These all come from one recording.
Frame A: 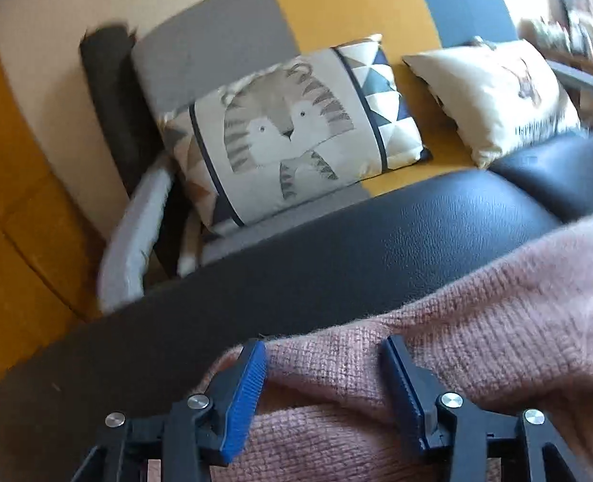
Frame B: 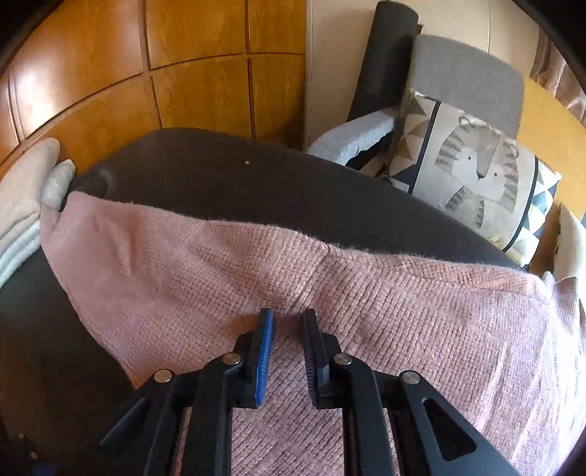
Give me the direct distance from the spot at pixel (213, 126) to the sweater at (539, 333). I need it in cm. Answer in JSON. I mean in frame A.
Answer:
{"answer_cm": 58.3}
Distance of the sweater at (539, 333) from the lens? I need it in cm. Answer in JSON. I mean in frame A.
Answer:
{"answer_cm": 7.3}
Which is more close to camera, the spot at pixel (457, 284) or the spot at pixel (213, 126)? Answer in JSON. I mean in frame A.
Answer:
{"answer": "spot at pixel (457, 284)"}
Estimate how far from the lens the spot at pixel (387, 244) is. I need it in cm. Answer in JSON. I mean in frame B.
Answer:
{"answer_cm": 17.0}
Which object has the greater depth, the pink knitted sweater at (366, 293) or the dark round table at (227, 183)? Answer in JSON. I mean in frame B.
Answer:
{"answer": "dark round table"}
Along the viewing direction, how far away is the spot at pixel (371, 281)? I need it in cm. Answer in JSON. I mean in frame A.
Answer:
{"answer_cm": 16.5}
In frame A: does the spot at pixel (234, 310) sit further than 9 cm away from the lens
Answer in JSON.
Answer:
{"answer": true}
